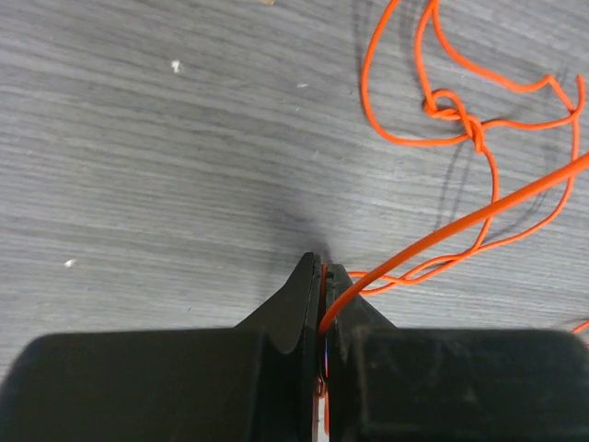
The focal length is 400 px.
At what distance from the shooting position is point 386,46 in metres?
0.121

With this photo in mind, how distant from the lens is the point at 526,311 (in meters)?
0.187

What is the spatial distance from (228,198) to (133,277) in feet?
0.143

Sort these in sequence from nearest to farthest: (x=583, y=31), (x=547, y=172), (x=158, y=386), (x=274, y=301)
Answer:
(x=158, y=386) < (x=274, y=301) < (x=583, y=31) < (x=547, y=172)

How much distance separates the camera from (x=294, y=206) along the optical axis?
0.141 metres

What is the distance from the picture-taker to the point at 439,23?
12.1cm

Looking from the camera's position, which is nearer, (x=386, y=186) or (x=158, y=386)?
(x=158, y=386)

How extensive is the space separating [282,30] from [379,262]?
91mm

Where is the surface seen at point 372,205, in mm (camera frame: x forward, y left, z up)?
(146, -29, 6)

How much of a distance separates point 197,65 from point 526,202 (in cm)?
13.5

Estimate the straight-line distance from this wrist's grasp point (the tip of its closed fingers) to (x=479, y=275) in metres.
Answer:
0.075

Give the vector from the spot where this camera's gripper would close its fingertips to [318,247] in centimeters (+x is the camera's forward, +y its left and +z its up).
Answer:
(0.1, 0.1, 0.9)

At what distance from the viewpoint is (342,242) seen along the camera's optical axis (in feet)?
0.495

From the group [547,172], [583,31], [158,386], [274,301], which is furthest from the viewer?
[547,172]

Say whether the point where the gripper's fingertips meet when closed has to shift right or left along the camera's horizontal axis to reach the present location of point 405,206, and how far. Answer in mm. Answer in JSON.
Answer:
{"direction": "right", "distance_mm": 31}

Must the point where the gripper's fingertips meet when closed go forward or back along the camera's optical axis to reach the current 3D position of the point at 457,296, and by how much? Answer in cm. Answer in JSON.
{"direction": "forward", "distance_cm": 2.5}

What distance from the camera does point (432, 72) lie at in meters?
0.127

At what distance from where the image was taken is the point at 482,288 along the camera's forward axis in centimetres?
17.4

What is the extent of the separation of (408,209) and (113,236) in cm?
10.4

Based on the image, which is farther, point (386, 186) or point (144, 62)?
point (386, 186)

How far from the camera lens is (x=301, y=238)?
0.147 metres

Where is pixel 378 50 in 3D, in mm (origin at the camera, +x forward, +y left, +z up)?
(122, -26, 53)

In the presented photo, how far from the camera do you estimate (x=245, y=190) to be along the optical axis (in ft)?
0.444

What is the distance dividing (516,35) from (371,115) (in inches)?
2.22

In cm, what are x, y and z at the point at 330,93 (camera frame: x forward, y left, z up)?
(12.5, -1.2, 4.0)

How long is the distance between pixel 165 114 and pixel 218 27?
2.9 cm

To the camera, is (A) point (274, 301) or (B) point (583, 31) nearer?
(A) point (274, 301)
